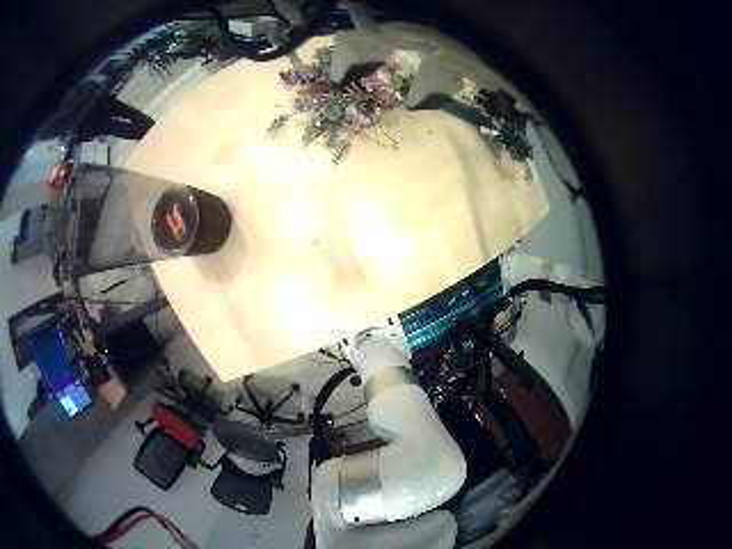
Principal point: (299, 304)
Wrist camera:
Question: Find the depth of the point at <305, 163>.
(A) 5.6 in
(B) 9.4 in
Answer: (B)

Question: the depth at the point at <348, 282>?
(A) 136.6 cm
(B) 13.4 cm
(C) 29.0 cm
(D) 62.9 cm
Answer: (C)

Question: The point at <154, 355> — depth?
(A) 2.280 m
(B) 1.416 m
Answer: (B)

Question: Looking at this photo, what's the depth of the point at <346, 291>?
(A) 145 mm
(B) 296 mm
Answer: (B)

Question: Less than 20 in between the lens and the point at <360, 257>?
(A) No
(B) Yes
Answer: (B)

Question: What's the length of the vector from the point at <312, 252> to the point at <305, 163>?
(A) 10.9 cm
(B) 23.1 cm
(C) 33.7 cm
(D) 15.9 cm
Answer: (D)

